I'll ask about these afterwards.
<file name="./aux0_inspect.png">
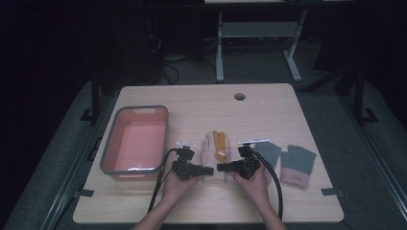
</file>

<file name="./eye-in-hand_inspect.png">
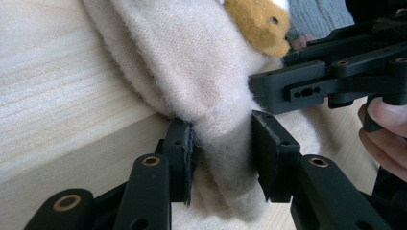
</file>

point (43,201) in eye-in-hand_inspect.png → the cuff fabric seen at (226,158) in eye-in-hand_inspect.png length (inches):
3
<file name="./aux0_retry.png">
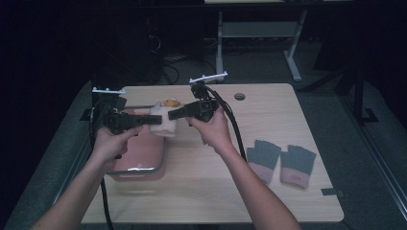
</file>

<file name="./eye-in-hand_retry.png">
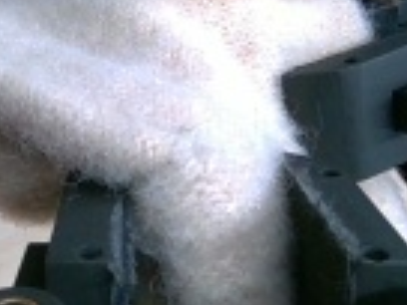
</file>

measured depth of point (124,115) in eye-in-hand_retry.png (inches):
3
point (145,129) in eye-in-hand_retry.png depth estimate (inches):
3
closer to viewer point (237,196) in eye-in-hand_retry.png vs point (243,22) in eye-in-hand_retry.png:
point (237,196) in eye-in-hand_retry.png
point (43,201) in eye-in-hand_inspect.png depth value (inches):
3
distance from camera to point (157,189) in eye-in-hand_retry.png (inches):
3
